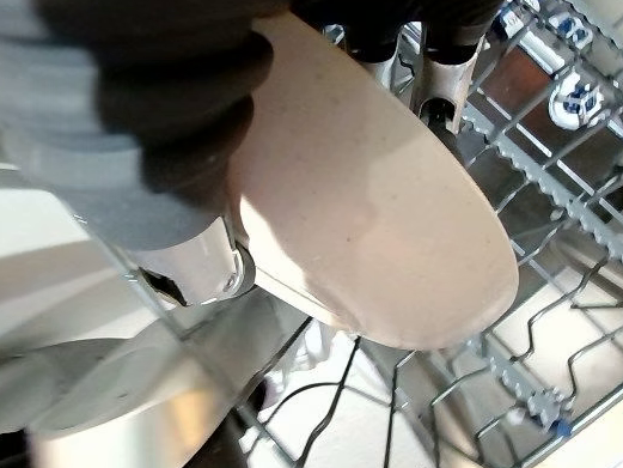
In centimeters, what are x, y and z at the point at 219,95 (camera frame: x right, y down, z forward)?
(-1.4, -2.1, 5.7)

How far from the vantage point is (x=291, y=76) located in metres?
0.07

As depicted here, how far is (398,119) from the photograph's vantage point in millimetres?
76

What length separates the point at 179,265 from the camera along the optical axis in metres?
0.09

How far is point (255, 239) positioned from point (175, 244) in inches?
0.79

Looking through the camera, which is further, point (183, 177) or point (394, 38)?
point (394, 38)

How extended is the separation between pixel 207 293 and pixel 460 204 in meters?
0.07

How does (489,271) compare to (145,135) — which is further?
(489,271)

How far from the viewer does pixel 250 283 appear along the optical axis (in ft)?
0.36

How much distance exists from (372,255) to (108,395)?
214 mm

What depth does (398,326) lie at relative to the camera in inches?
3.92

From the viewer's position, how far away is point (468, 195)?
0.272 ft

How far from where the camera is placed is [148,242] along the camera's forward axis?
7.6 cm

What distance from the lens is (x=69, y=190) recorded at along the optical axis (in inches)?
2.38

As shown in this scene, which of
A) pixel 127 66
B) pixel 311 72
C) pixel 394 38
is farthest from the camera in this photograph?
pixel 394 38

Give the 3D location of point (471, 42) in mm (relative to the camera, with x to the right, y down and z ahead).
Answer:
(44, -52, 104)

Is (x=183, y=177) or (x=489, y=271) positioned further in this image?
(x=489, y=271)

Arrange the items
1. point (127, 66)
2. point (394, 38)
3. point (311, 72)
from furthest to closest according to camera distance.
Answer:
point (394, 38) → point (311, 72) → point (127, 66)

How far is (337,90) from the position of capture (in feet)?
0.24

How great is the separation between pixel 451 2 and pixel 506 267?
0.06m

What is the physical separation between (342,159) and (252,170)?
20 mm

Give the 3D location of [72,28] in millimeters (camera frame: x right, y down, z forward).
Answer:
(-26, -23, 41)

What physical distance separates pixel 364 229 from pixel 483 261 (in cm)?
3.0
